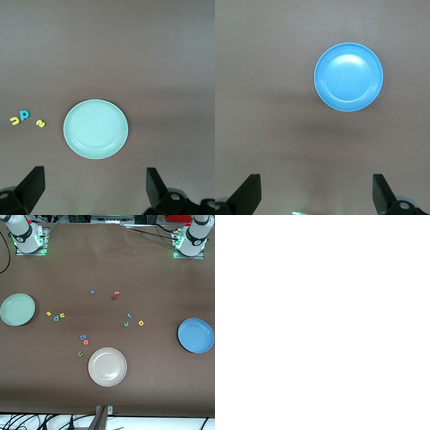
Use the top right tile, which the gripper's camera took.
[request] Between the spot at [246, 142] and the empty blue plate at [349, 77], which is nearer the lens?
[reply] empty blue plate at [349, 77]
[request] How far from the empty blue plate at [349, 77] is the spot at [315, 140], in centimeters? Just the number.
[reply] 23.3
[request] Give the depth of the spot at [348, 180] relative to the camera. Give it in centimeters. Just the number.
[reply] 65.2
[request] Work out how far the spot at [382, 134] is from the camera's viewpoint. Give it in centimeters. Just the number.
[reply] 60.3
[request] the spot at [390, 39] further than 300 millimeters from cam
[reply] Yes.
